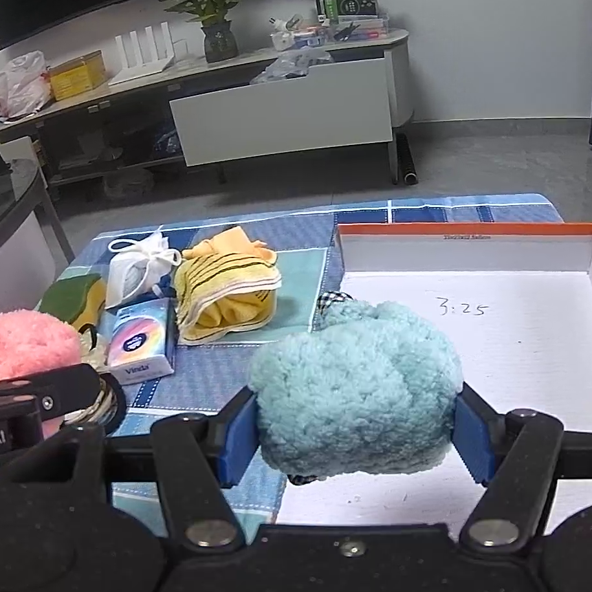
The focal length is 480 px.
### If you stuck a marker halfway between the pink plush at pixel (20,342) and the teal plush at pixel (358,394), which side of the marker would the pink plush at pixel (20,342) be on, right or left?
Left.

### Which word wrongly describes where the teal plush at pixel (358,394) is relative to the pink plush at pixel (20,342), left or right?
Left.

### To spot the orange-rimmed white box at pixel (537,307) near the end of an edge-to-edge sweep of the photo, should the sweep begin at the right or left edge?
Left.

